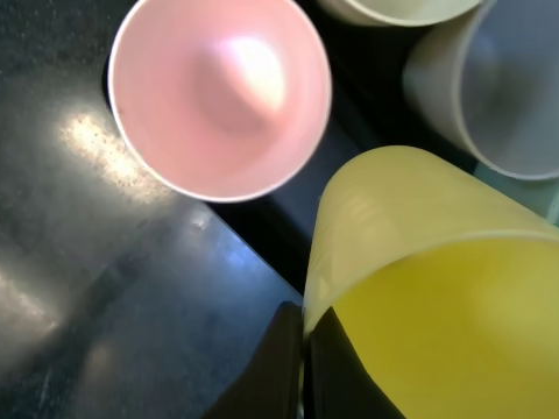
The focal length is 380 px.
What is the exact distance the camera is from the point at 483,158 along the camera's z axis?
142mm

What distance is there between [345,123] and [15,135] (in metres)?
0.181

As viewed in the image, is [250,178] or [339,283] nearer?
[339,283]

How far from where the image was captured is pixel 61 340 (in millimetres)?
244

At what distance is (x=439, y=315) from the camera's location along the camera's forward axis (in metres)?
0.136

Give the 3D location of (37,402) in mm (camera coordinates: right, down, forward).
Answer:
(-165, 131, 256)

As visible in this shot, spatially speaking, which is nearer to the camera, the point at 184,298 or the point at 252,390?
the point at 252,390

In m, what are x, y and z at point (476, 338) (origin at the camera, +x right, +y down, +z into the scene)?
(0.066, 0.043, 0.124)

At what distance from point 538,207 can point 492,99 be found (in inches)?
2.49

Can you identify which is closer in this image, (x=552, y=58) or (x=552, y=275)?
(x=552, y=275)

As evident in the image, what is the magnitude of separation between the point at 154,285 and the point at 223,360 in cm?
7.0

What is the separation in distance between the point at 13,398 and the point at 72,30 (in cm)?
23.9

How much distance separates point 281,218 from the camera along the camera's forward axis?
0.223 m

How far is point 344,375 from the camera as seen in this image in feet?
0.221

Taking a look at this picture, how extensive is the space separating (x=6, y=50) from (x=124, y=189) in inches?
3.56

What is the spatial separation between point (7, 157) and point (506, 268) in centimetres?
24.7

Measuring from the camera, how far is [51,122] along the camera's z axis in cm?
20.7

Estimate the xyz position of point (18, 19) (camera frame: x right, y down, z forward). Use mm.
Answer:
(-133, -97, 192)

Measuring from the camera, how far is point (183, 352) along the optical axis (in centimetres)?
25.2

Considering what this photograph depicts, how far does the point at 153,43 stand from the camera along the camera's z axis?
132 mm

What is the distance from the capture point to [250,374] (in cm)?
6.7

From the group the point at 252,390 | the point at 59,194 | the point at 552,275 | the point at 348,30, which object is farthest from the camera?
the point at 59,194

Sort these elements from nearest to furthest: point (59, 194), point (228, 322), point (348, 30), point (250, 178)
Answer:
point (250, 178), point (348, 30), point (59, 194), point (228, 322)
